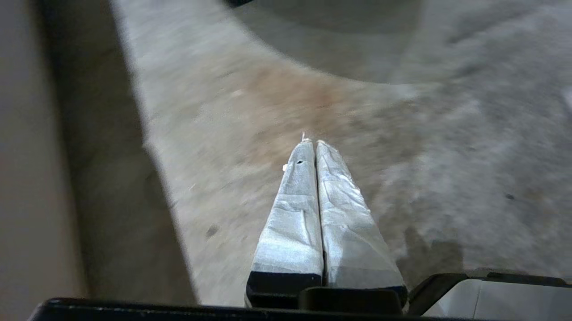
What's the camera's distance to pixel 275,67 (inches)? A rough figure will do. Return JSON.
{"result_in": 29}

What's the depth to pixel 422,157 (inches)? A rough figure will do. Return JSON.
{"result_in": 27}

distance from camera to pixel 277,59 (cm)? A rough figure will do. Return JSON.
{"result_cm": 75}

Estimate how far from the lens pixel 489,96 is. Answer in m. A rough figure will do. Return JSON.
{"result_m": 0.71}

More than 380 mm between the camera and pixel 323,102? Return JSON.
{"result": true}

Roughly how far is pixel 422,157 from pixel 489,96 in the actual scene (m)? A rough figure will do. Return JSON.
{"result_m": 0.25}

